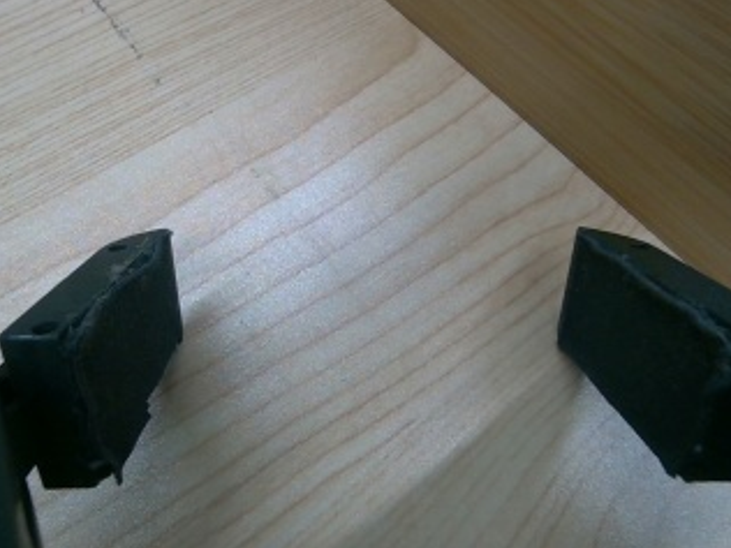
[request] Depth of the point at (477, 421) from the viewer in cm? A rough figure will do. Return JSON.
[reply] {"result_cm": 10}
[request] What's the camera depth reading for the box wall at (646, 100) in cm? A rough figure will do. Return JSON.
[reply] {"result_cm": 10}
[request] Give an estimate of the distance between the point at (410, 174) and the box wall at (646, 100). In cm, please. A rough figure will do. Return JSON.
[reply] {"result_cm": 5}
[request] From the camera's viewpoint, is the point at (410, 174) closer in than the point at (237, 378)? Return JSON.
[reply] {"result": false}
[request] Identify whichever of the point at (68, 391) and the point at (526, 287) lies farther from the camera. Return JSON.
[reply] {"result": "point at (526, 287)"}
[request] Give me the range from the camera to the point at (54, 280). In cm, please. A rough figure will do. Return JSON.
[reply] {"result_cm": 10}
